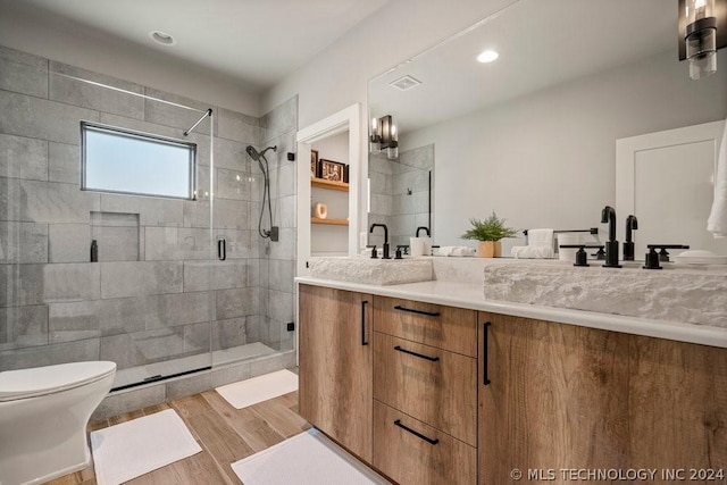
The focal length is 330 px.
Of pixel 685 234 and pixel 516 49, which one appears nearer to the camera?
pixel 685 234

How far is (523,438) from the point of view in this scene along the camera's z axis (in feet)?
3.27

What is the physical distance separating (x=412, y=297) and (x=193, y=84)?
3.05m

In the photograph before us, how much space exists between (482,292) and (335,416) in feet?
3.23

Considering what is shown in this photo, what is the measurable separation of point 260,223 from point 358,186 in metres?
1.39

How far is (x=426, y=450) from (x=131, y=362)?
2.41 metres

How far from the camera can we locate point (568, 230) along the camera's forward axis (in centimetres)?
144

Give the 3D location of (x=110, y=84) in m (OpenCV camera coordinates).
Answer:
(-2.04, -1.27, 2.67)

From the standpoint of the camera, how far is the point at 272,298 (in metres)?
3.29

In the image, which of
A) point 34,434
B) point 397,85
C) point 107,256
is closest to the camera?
point 34,434

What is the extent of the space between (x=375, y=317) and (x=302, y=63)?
8.24ft

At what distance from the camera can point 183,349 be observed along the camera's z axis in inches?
110

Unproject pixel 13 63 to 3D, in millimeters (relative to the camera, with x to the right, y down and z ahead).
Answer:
(-2406, -1232, 2271)

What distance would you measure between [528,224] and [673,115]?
0.63 meters

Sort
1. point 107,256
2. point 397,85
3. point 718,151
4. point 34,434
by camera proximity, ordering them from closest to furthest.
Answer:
point 718,151 < point 34,434 < point 397,85 < point 107,256

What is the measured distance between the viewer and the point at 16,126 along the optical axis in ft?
7.35

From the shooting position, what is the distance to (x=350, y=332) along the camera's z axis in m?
1.62

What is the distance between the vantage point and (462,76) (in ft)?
5.99

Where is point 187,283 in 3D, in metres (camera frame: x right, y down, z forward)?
(-1.53, 0.36, 2.88)

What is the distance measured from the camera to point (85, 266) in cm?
246

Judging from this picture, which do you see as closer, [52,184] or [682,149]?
[682,149]

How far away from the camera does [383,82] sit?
2.21 metres

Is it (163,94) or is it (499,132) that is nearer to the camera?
(499,132)
